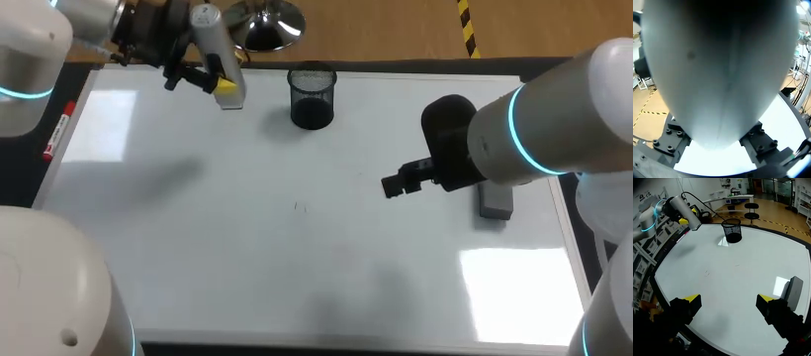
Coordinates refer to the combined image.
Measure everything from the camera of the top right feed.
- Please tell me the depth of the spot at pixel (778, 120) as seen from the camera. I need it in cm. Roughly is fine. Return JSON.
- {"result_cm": 25}
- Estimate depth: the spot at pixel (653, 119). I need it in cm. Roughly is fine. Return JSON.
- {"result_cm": 105}
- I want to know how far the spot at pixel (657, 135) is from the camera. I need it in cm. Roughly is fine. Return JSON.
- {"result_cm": 81}
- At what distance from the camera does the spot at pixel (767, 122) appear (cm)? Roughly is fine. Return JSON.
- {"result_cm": 26}
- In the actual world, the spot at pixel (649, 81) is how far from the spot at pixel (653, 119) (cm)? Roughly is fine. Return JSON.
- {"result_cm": 202}
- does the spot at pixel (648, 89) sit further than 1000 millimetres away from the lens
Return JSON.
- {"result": true}
